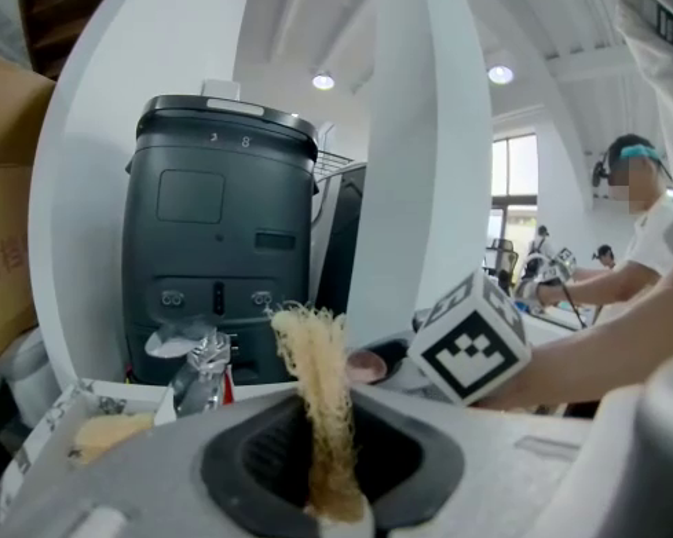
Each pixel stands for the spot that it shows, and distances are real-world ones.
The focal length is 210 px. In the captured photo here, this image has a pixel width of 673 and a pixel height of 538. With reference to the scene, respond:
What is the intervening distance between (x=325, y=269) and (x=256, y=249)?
1.281ft

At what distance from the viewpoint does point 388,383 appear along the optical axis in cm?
16.2

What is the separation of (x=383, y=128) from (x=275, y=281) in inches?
18.90

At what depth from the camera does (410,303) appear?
0.362 metres

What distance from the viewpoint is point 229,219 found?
45.0cm

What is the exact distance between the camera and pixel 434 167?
1.073 ft

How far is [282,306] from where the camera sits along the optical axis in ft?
1.835

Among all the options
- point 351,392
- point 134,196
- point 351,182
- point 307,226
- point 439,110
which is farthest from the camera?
point 351,182

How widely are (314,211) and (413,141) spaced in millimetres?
626

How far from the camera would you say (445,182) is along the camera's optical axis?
33.7 centimetres

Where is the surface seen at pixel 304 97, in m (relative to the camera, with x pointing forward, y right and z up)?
(4.356, -0.698, 4.340)

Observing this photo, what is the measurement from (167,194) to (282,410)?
52.8 cm

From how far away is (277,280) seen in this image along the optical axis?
54.1 cm

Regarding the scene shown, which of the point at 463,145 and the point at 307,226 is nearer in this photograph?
the point at 463,145

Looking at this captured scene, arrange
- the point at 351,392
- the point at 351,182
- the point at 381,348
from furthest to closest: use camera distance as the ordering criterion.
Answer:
the point at 351,182
the point at 381,348
the point at 351,392

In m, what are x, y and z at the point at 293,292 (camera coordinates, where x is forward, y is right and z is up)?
(0.583, -0.123, -0.067)

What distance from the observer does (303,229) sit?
58.5cm

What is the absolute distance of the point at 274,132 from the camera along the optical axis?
460mm

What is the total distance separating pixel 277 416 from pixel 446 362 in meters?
0.119

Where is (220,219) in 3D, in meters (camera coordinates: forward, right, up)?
(0.441, -0.271, 0.122)

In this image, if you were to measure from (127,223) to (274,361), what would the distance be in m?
0.543

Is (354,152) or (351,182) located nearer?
(351,182)

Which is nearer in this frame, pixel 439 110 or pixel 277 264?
pixel 439 110
